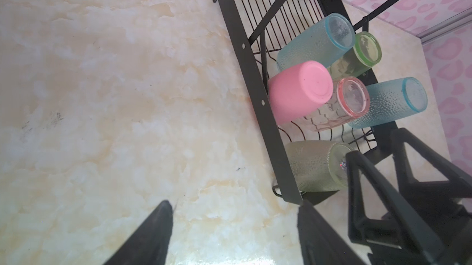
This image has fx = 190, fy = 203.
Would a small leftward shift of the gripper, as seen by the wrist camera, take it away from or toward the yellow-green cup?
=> away from
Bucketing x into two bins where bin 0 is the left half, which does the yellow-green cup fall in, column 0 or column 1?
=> column 1
